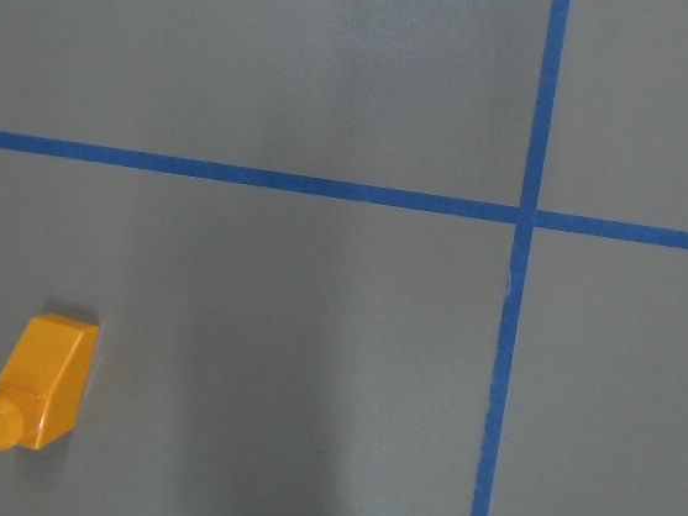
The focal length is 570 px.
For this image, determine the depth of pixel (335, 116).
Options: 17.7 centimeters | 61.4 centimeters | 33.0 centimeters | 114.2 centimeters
33.0 centimeters
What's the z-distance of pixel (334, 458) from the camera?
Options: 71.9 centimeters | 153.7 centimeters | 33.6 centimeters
33.6 centimeters
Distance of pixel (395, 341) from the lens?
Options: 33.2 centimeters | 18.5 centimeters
33.2 centimeters
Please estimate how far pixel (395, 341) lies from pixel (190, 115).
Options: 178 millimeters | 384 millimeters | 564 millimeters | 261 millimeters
178 millimeters
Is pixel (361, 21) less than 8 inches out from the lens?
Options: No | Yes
No
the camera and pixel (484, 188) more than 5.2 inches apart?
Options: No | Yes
Yes
